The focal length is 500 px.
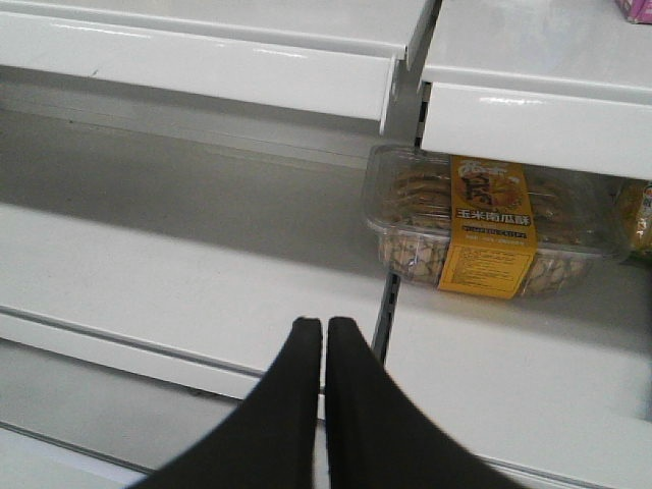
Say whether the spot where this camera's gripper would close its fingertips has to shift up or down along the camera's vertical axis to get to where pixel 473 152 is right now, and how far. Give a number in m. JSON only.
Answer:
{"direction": "up", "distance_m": 0.062}

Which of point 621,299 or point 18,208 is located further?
point 18,208

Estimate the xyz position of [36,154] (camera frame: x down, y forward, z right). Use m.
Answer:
(-0.104, 0.720, -0.410)

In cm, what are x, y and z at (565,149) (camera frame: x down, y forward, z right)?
(-3.2, 20.5, 9.6)

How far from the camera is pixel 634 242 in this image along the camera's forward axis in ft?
1.76

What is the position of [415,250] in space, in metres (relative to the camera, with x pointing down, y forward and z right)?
(0.022, 0.482, 0.084)

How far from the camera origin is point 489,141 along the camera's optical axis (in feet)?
0.69

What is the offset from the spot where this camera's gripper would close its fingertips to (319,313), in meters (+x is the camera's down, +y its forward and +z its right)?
(0.054, 0.375, -0.007)

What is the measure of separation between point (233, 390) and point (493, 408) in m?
0.22

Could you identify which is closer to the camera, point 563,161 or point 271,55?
point 563,161

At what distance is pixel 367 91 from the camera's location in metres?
0.24

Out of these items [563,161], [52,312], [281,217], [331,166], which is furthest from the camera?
[331,166]

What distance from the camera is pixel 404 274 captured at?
516 millimetres

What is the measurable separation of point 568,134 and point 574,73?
2.5 cm

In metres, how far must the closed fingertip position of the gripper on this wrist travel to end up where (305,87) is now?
0.16

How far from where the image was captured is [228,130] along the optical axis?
719 mm

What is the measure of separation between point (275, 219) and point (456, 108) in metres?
0.42

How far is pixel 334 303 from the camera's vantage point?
50.6cm

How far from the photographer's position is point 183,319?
1.604 ft

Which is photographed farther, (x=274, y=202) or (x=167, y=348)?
(x=274, y=202)

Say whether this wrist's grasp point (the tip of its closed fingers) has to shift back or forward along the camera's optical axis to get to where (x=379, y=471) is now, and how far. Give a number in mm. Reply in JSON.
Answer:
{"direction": "back", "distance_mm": 59}

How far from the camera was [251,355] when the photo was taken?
17.98 inches

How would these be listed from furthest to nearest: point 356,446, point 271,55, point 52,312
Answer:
point 52,312 → point 271,55 → point 356,446

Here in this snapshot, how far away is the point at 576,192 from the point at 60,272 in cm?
53.7

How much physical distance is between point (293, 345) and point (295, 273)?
440 mm

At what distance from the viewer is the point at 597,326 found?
0.48m

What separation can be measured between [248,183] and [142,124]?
0.22 m
